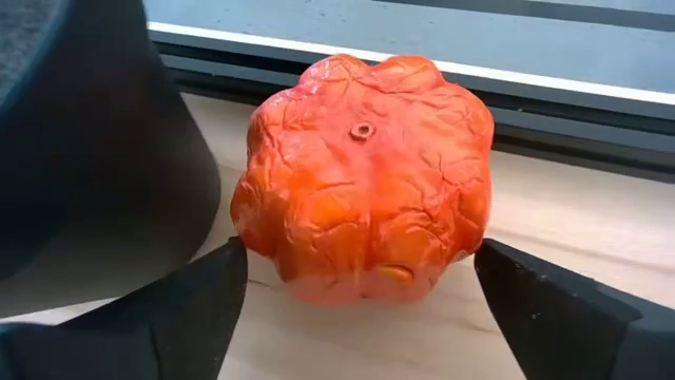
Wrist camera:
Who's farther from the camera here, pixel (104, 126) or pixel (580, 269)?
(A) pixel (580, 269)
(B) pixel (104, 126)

(A) pixel (580, 269)

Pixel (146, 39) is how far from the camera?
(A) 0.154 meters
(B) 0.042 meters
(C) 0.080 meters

(C) 0.080 meters

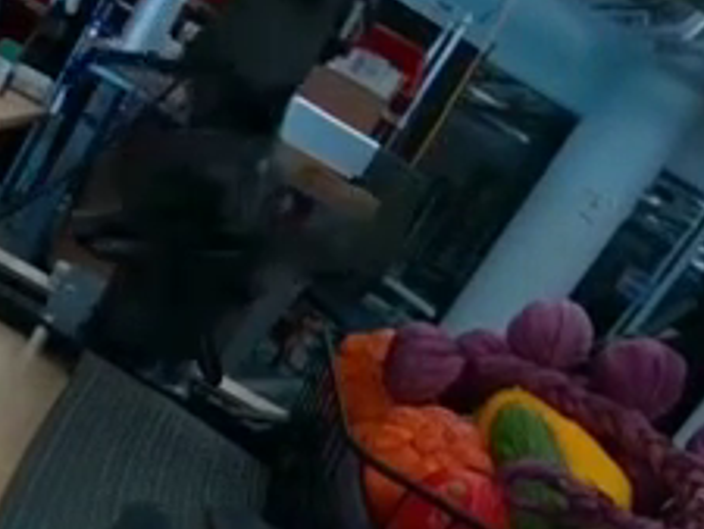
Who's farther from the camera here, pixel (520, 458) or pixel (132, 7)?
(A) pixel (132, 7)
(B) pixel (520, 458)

(A) pixel (132, 7)

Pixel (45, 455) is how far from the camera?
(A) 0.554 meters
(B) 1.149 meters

(A) 0.554 meters

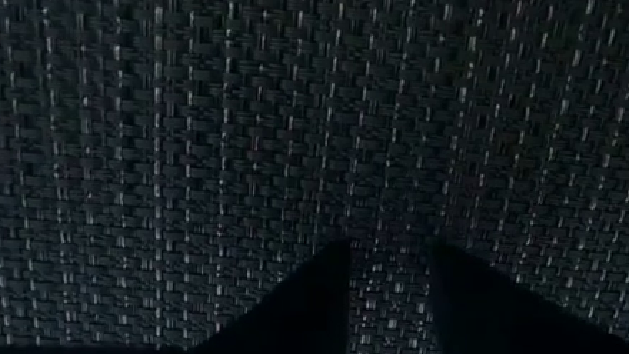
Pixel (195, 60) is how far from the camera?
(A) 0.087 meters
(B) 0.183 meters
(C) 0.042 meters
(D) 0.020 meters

(A) 0.087 meters

